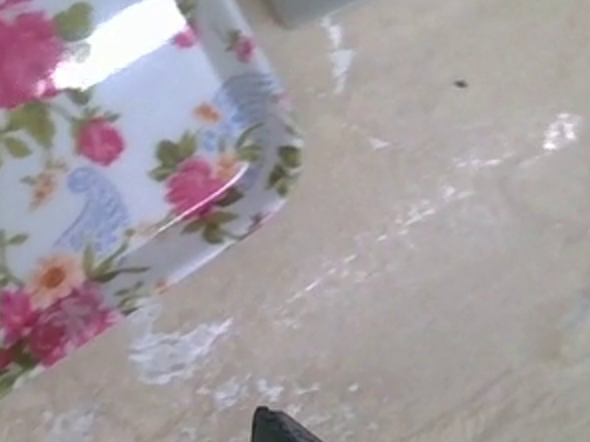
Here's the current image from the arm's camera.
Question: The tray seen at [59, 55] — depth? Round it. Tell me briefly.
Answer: Somewhere near 23 cm.

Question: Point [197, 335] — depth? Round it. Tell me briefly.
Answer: Somewhere near 26 cm.

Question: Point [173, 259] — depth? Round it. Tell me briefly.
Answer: Somewhere near 24 cm.

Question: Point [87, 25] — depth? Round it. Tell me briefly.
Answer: Somewhere near 23 cm.

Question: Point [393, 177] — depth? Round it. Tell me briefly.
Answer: Somewhere near 28 cm.

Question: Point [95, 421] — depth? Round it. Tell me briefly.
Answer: Somewhere near 26 cm.

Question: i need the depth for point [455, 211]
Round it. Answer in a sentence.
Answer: The camera is 28 cm from point [455, 211].

